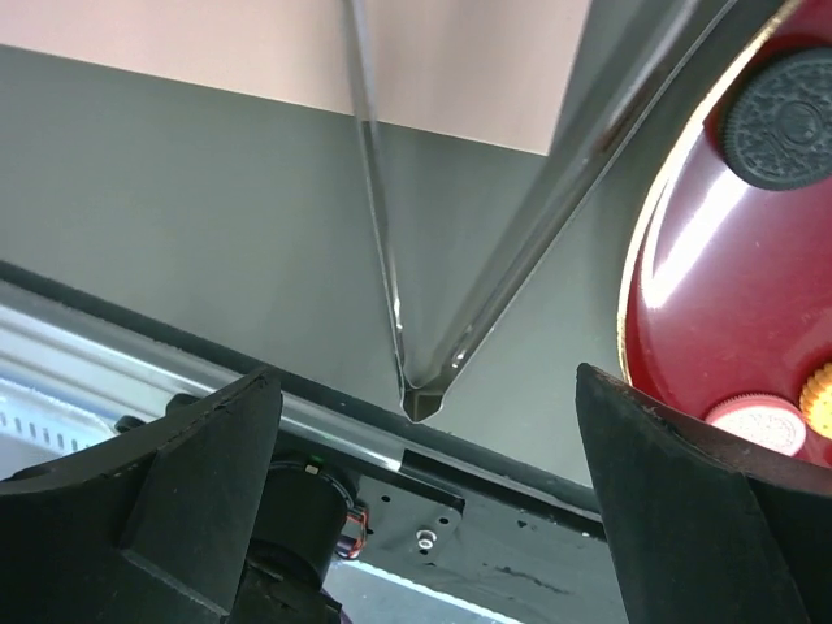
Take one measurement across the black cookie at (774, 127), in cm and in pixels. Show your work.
Physical size ≈ 4.4 cm
Endpoints: (774, 56), (774, 190)
Size in pixels = 190 - 56 = 134 px
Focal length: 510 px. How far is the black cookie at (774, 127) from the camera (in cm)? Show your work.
Depth = focal length · physical size / size in pixels = 510 · 4.4 / 134 = 16.7 cm
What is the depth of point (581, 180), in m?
0.21
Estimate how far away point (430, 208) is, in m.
0.23
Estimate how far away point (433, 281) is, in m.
0.24
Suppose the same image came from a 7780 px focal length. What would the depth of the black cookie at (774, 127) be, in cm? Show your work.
Depth = focal length · physical size / size in pixels = 7780 · 4.4 / 134 = 255.5 cm
